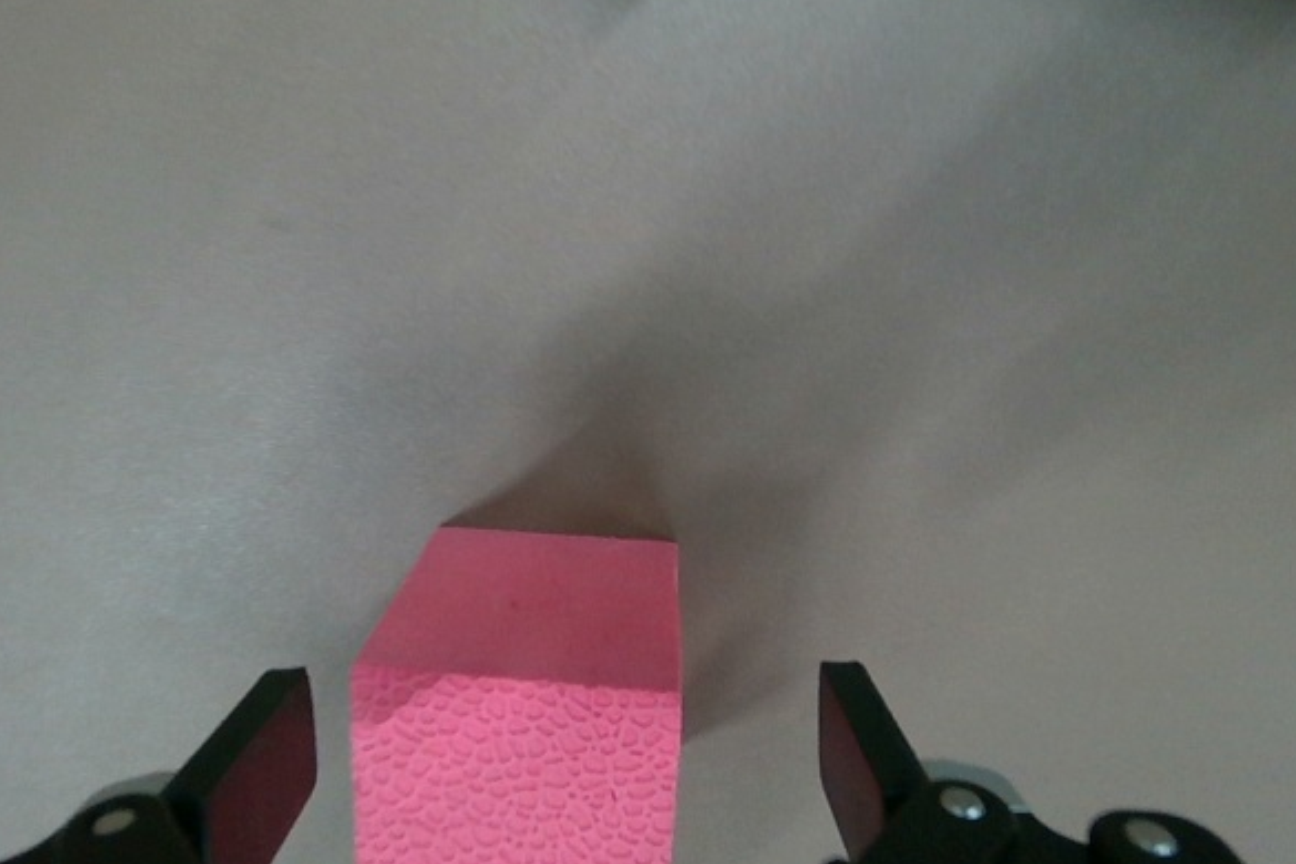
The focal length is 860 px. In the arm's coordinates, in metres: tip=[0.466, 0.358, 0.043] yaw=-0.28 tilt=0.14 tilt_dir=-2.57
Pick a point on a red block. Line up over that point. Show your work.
Red block: pixel (521, 712)
Going straight down, the gripper lands at: (566, 681)
Gap right in the image ~ -0.005 m
Gap up in the image ~ 0.006 m, ignoring height (the point only appears below the landing spot because of the viewpoint)
Image right, in the arm's axes = (cos(yaw), sin(yaw)) = (cos(-0.28), sin(-0.28)) = (0.961, -0.276)
Image up, in the arm's axes = (-sin(yaw), cos(yaw)) = (0.276, 0.961)
Move = gap right * image right + gap up * image up = -0.005 * (0.961, -0.276) + 0.006 * (0.276, 0.961) = (-0.003, 0.007) m
Target = tip + move = (0.466, 0.358) + (-0.003, 0.007) = (0.463, 0.365) m
Length of the move = sqrt((-0.003)**2 + 0.007**2) = 0.008 m
Lined up already (within 0.02 m)? 0.008 < 0.02, so yes
